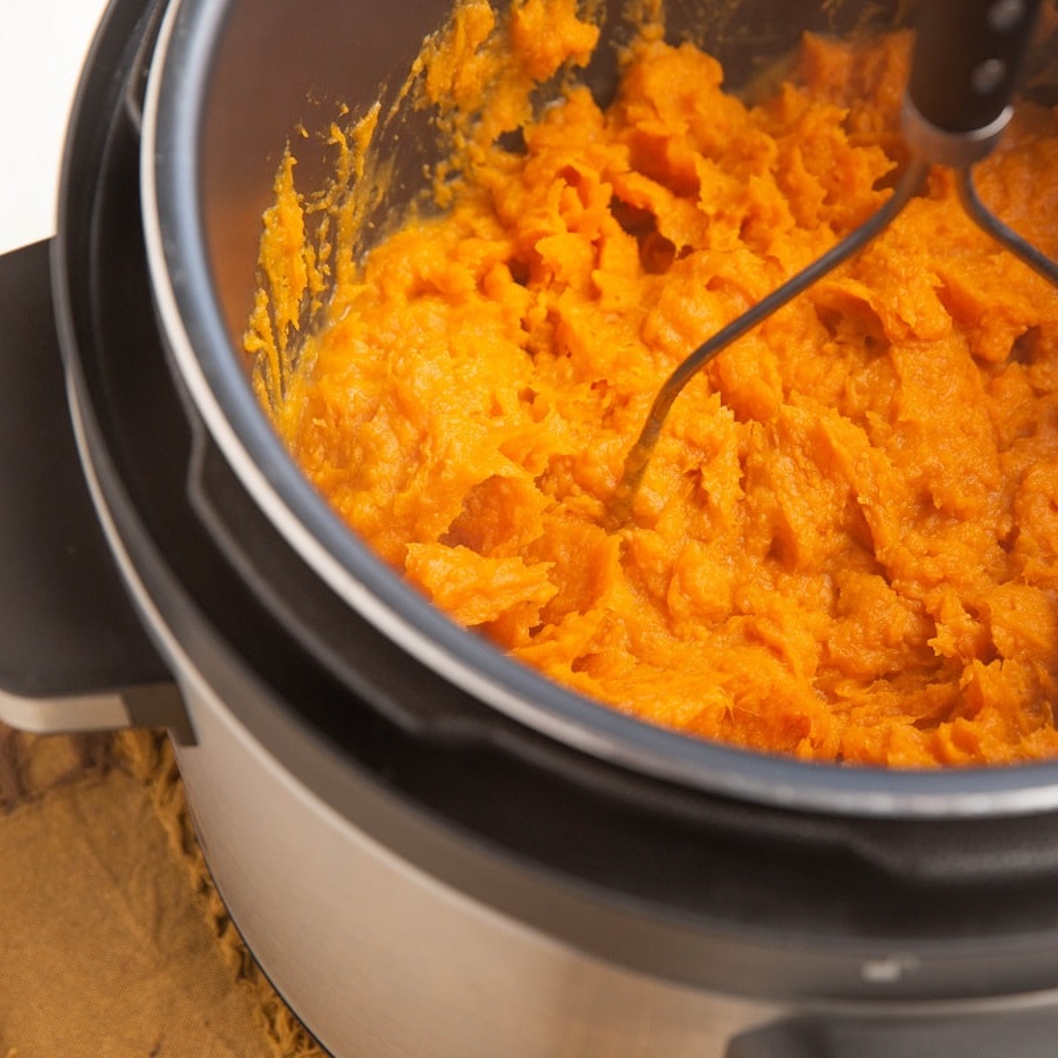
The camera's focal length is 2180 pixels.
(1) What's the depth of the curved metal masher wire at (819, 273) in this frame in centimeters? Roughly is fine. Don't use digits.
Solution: thirty-five centimetres
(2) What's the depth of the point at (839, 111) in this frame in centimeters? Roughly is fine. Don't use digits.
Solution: forty-three centimetres
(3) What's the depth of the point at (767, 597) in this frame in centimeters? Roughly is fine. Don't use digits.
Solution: thirty-eight centimetres
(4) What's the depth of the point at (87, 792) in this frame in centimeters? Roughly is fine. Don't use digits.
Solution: forty centimetres
